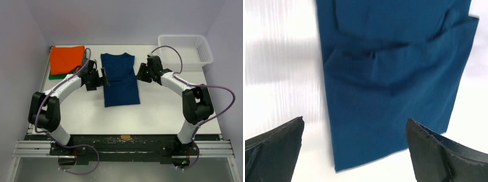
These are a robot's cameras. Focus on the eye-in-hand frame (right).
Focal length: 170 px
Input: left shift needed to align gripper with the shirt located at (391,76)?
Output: no
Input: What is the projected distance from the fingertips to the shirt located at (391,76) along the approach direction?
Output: About 8.6 centimetres.
